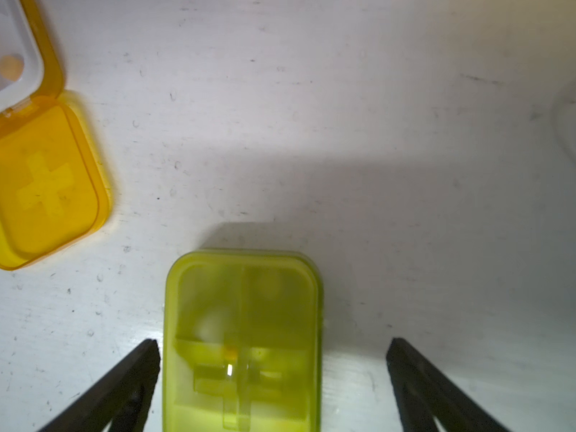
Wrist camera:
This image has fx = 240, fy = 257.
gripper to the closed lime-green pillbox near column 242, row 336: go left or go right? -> left
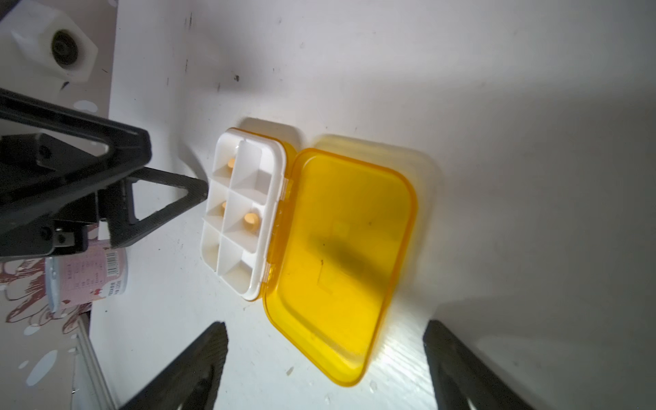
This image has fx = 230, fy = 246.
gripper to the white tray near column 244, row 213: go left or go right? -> left
